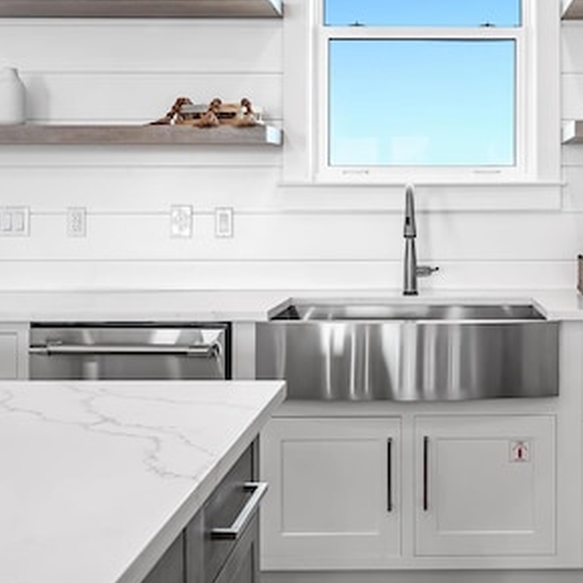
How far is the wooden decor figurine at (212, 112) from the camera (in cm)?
319.9
